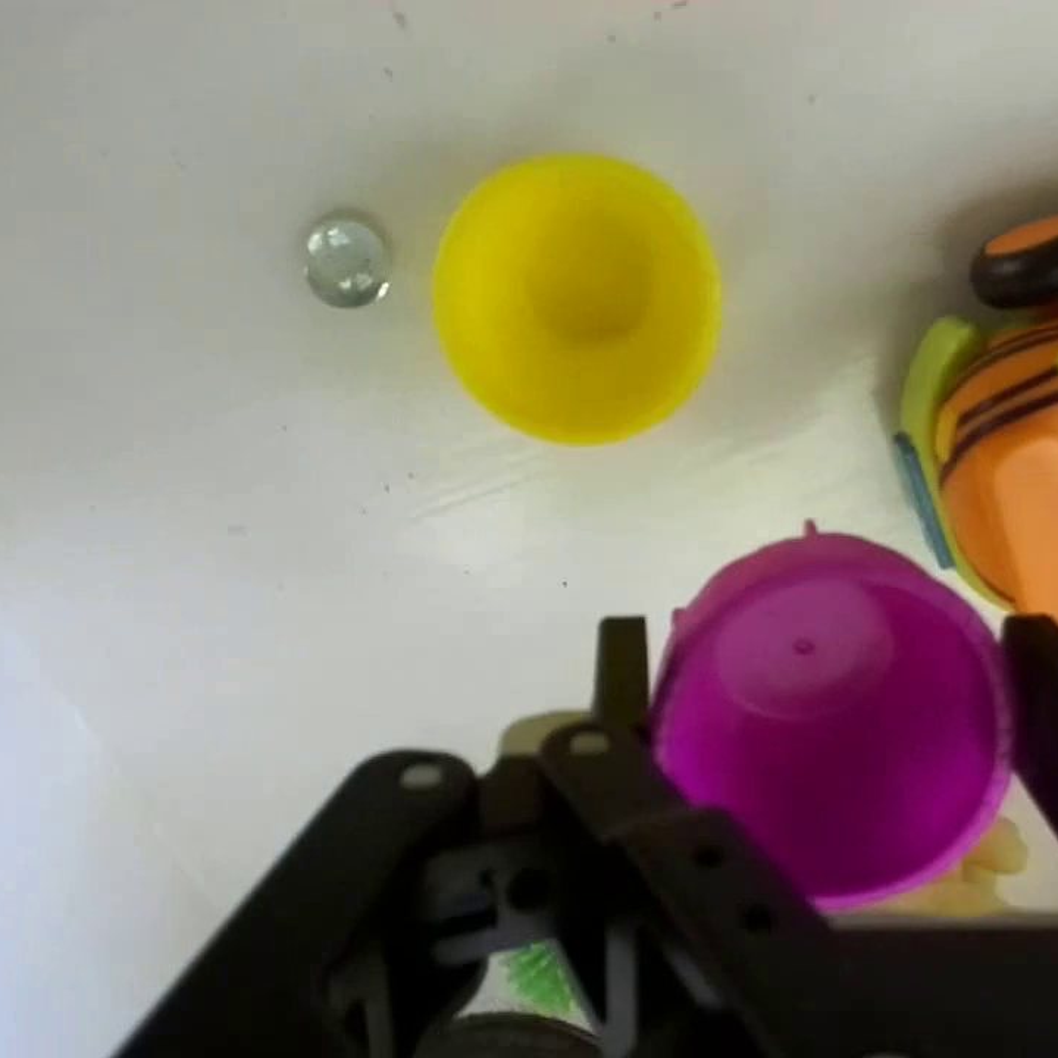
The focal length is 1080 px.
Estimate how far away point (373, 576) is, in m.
0.293
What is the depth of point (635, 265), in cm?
24.8
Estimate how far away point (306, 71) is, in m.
0.239
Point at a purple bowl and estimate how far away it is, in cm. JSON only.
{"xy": [835, 736], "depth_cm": 20.1}
